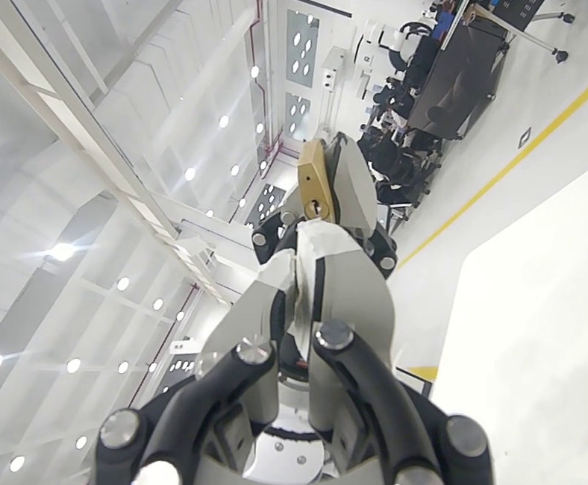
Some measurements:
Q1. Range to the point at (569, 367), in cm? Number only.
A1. 35

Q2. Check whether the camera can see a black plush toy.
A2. no

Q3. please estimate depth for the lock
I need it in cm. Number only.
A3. 23

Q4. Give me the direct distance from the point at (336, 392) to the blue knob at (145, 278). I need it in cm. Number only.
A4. no blue knob in this image

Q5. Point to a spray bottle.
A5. not in view

